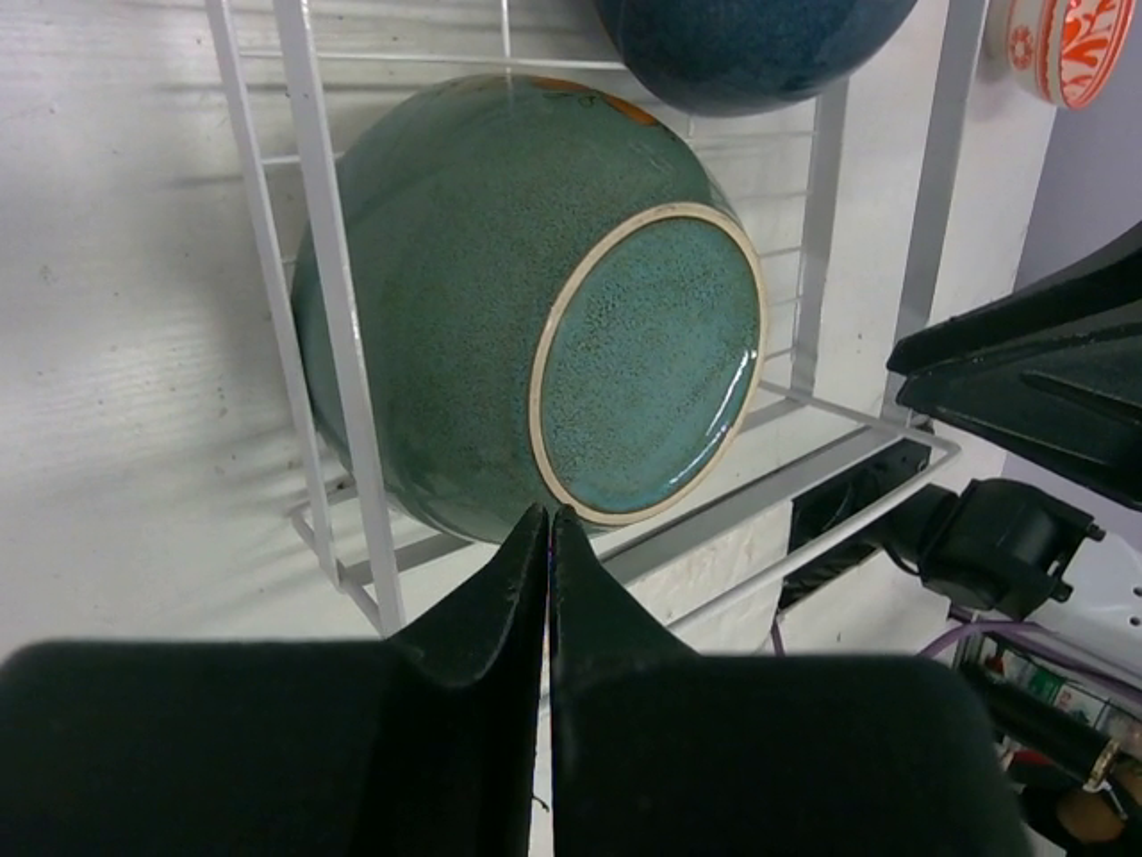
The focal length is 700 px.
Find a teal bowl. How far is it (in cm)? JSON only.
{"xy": [557, 277], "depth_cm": 16.4}
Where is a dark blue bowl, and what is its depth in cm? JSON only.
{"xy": [716, 58], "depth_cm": 21.8}
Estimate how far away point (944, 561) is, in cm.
47.4
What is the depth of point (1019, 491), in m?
0.471
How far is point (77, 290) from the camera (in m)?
0.199
